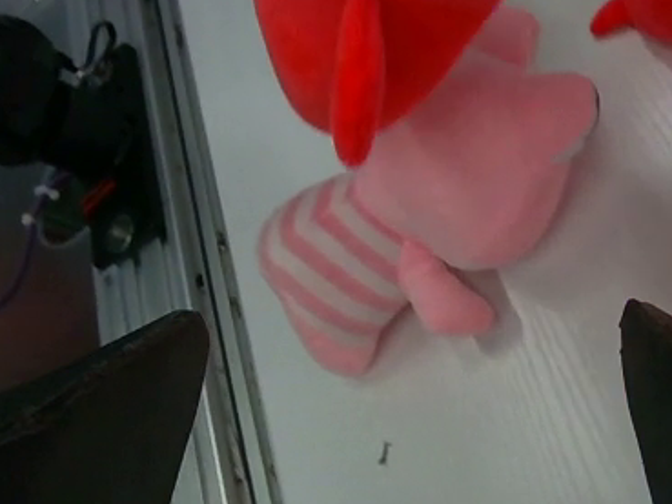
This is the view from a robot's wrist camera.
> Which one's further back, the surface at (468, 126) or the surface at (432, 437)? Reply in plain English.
The surface at (432, 437) is farther.
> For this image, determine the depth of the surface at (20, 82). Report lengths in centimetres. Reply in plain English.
I'd estimate 50.4 centimeters.
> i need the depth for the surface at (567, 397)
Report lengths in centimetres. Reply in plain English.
Close to 32.3 centimeters.
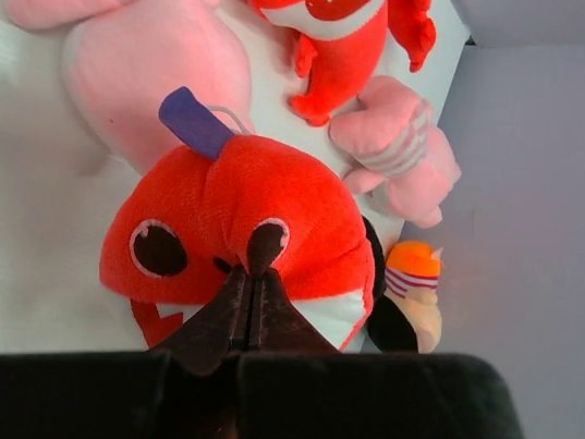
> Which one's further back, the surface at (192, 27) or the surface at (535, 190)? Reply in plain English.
The surface at (535, 190) is farther.
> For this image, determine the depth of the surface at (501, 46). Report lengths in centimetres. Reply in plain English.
I'd estimate 65.7 centimeters.
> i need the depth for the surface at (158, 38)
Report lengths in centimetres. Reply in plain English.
Close to 20.7 centimeters.
